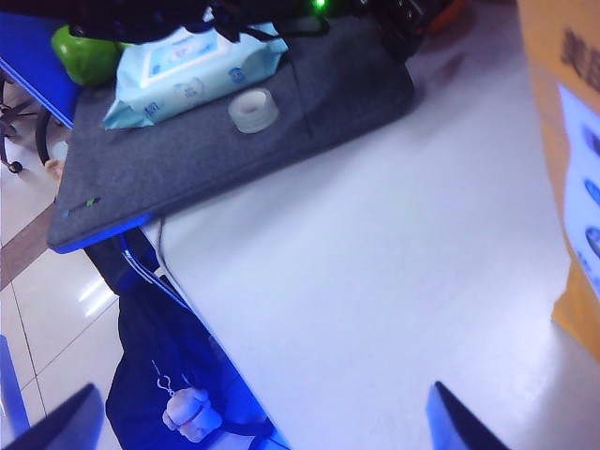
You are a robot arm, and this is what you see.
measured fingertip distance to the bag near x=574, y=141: 0.096 meters.
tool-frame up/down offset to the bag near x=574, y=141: Up 0.044 meters.
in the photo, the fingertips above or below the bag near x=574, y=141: Below.
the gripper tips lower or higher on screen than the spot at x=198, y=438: Higher.
